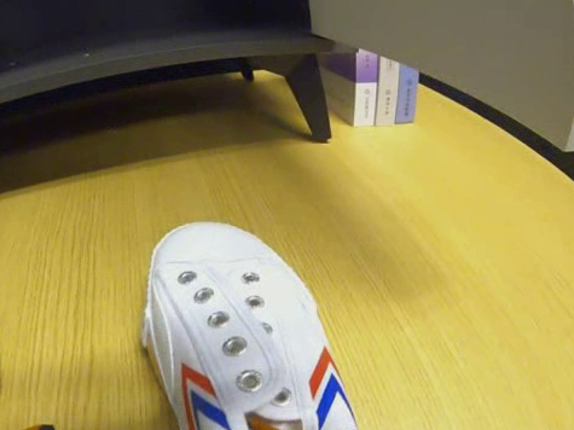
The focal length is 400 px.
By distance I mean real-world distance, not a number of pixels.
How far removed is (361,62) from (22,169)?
16.08 inches

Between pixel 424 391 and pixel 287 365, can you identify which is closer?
pixel 287 365

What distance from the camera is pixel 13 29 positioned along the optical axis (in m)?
0.401

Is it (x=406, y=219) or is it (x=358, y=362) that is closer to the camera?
(x=358, y=362)

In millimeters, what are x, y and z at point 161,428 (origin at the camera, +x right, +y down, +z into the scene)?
(-55, 122, 159)

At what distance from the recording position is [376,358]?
0.209 metres

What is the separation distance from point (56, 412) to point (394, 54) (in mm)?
332

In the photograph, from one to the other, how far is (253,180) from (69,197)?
169mm

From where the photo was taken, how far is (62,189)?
1.055 ft

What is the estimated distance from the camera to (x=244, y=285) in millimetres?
177

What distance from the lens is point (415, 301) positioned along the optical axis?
24.7cm

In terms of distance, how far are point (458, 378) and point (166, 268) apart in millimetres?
190

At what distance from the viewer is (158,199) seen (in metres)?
0.313

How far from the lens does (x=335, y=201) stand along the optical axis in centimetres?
32.9

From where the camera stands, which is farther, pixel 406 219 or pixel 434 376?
pixel 406 219

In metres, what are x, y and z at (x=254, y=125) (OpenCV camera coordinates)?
(-0.032, -0.118, 0.440)

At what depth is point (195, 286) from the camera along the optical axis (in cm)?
16.7

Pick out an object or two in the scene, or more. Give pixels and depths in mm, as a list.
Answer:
- shoes (242,383): 134 mm
